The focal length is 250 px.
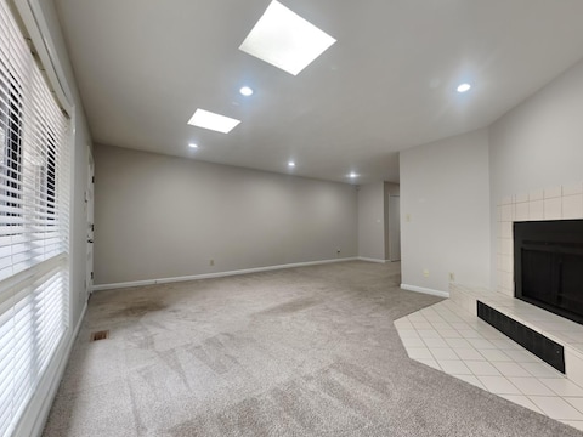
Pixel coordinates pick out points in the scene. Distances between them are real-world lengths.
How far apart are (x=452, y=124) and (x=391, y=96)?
4.04 ft

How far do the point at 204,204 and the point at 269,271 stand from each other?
2083 millimetres

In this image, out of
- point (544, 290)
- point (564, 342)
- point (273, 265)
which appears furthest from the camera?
point (273, 265)

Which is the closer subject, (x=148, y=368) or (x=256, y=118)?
(x=148, y=368)

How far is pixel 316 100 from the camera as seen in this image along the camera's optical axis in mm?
2772

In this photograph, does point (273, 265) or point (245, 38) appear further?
point (273, 265)

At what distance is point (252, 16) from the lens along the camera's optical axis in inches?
68.6

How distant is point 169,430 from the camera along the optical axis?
4.82ft

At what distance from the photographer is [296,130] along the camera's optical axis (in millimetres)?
3674

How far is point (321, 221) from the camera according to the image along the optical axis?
282 inches

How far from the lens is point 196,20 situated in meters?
1.83

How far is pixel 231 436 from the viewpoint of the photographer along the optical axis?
4.54ft

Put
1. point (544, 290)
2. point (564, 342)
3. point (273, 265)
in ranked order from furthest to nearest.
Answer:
point (273, 265) → point (544, 290) → point (564, 342)

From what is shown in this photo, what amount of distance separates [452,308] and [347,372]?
2.05 meters

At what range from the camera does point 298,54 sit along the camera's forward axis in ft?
6.95

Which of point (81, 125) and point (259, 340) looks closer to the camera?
point (259, 340)

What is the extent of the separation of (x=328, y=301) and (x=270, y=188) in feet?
11.6

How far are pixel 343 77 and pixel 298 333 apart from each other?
8.32 ft

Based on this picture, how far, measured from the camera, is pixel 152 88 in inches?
109

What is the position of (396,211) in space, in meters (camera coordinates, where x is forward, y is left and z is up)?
(7.17, -3.16, 0.20)

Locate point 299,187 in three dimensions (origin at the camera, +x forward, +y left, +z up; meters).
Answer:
(6.83, -0.29, 0.83)

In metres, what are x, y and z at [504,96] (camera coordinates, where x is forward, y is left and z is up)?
(2.43, -2.27, 1.29)

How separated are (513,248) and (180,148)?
5.20 m
